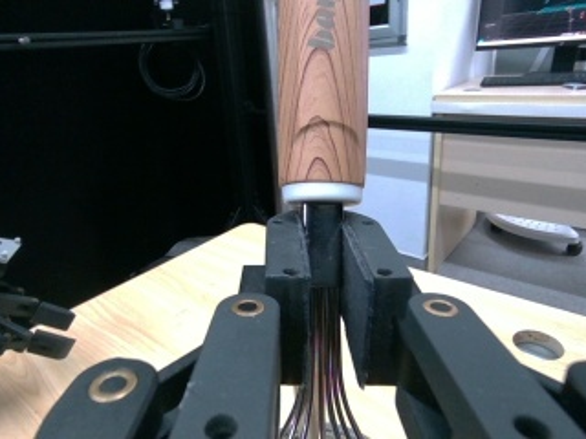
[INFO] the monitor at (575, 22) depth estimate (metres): 1.407
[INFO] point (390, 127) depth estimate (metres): 1.220
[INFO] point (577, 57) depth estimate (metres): 1.535
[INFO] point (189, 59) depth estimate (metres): 1.633
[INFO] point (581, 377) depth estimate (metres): 0.056
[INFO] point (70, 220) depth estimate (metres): 1.470
